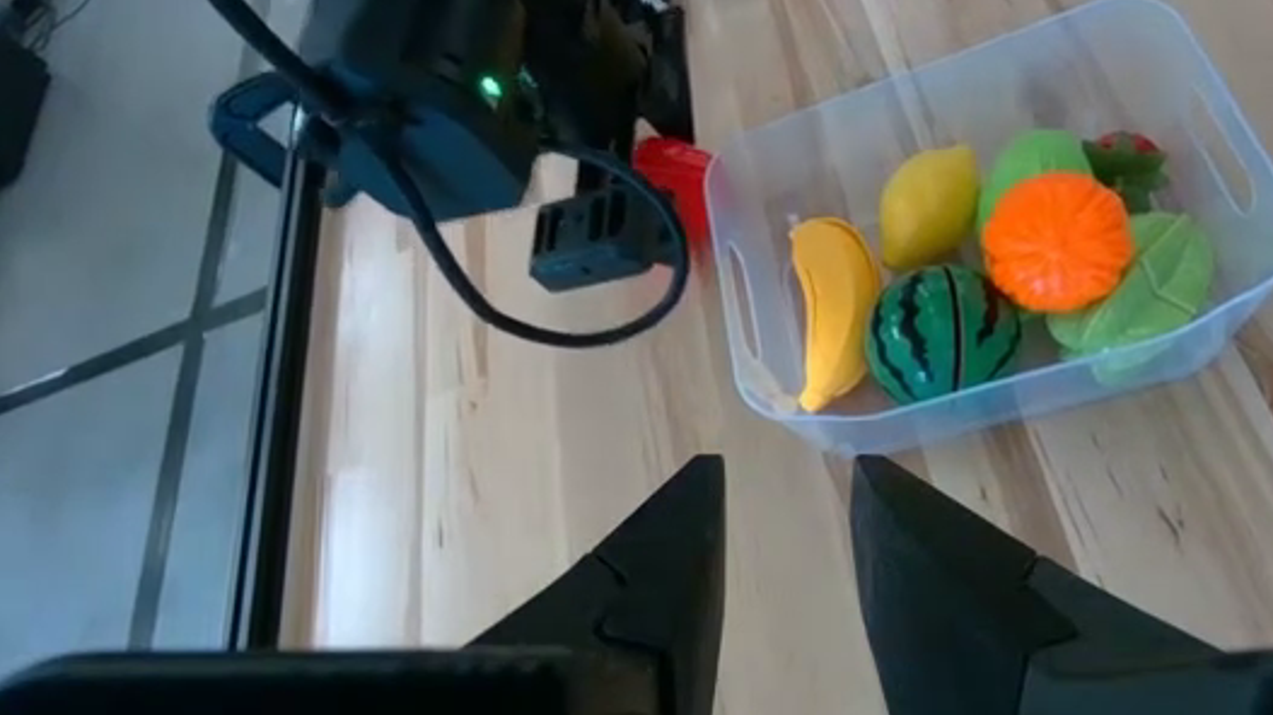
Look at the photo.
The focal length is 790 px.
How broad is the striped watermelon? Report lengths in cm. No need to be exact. 6 centimetres
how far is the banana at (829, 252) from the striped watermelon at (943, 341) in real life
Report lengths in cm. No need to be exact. 7 centimetres
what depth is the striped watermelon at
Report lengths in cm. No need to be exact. 31 centimetres
